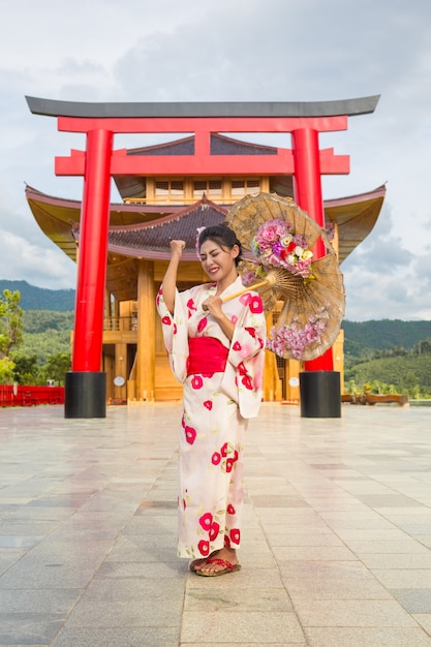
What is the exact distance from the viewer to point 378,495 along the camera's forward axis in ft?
16.9

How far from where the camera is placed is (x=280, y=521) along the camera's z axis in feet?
13.8

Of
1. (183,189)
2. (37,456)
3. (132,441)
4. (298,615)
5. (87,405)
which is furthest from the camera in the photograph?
(183,189)

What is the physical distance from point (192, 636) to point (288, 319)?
2442 millimetres

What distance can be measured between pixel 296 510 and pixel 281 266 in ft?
5.54

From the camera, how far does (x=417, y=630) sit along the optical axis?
2.29 m

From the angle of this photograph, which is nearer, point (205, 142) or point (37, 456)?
point (37, 456)

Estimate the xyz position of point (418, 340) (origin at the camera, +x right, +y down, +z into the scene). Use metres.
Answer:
(21.94, 1.85, 74.88)

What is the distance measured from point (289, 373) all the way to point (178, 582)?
26.2m

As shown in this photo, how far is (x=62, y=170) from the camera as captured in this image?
15.0 m

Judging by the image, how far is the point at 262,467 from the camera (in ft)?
22.6

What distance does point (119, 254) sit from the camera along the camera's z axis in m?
26.0

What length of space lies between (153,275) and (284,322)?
77.3 ft

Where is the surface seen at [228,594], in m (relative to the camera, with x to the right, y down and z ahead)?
(0.05, 1.07, 2.73)

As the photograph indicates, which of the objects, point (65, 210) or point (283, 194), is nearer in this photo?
point (65, 210)

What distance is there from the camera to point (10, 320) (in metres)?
30.1

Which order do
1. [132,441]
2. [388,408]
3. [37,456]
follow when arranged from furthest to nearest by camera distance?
[388,408], [132,441], [37,456]

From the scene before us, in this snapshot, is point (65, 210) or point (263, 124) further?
point (65, 210)

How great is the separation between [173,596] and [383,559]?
3.74 ft

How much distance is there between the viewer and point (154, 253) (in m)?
25.0

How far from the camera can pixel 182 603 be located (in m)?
2.61

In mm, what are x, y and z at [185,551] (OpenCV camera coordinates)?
(-134, 1019, 3092)

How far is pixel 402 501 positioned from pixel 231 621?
9.25ft
